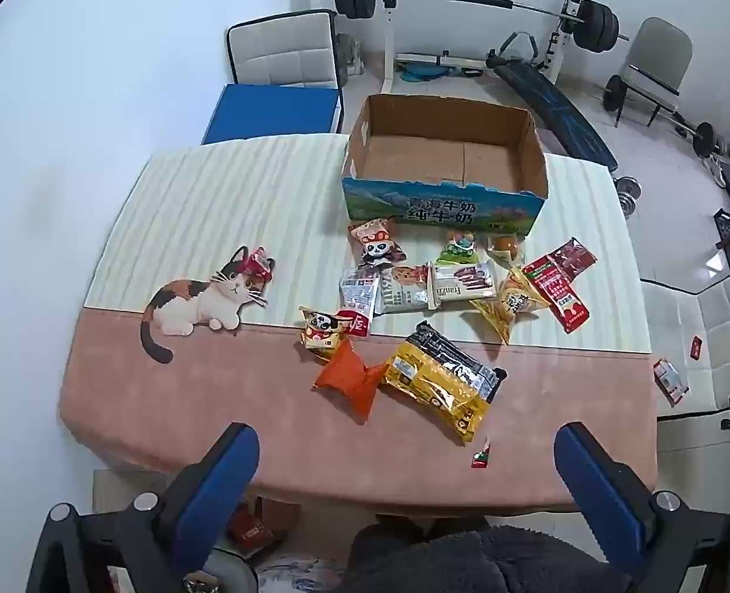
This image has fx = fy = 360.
Operator: Can you tell if the weight bench at (549, 104) is closer to the camera than the scattered snack packets at (438, 384)? Answer yes or no.
Robot: no
Operator: Which is closer: point (438, 303), point (631, 207)? Tell me briefly.
Robot: The closer one is point (438, 303).
Operator: Given point (391, 62) and the cardboard box at (444, 209), return the one closer to the camera. Tell me briefly.
Robot: Closer: the cardboard box at (444, 209)
Operator: Need depth of the worktop at (169, 402) from the camera. Tell me briefly.
Robot: Depth: 52.5 centimeters.
Operator: Please compare point (429, 63) and point (409, 346) and say which is nearer to the camera. Tell me briefly.
Robot: Point (409, 346) is nearer the lens.
Operator: Distance, the weight bench at (549, 104) to the cardboard box at (444, 209)? Tell me briefly.
Robot: The distance is about 161.2 centimeters.
Operator: Report the depth value at point (353, 150). Tell me briefly.
Robot: I'd estimate 61.0 centimeters.
Operator: Point (585, 257) — depth? Tell me briefly.
Robot: That's 56.7 centimeters.
